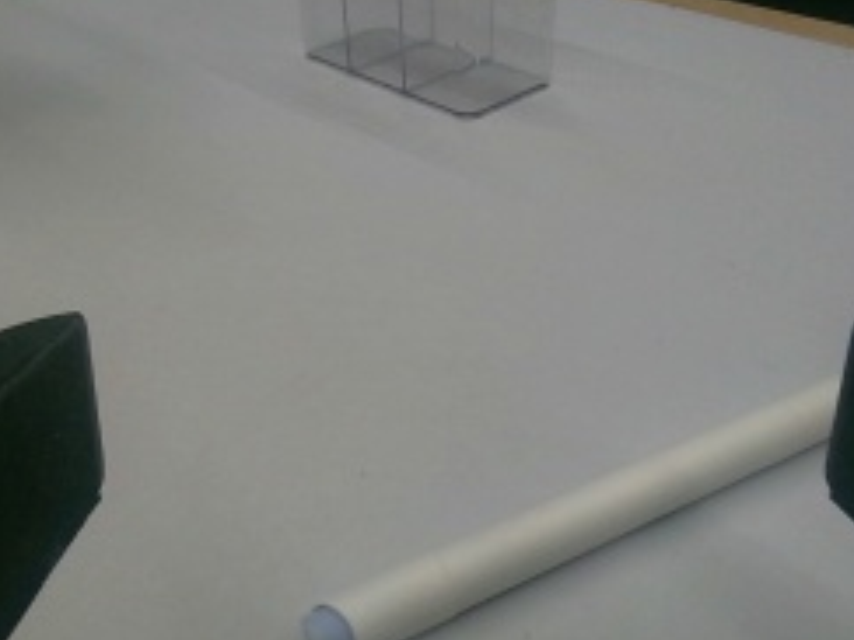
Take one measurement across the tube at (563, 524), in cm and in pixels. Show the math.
Actual size ≈ 1.2 cm
Edge pixels: (553, 500), (579, 557)
Size in the image = sqrt((579 - 553)^2 + (557 - 500)^2) = 63 px
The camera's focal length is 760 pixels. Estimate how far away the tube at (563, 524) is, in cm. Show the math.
Depth = focal length * actual size / size in the image = 760 * 1.2 / 63 = 14.5 cm
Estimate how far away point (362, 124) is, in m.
0.342
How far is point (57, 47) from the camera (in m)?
0.449
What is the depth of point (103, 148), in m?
0.333
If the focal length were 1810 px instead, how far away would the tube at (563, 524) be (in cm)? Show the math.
Depth = focal length * actual size / size in the image = 1810 * 1.2 / 63 = 34.5 cm
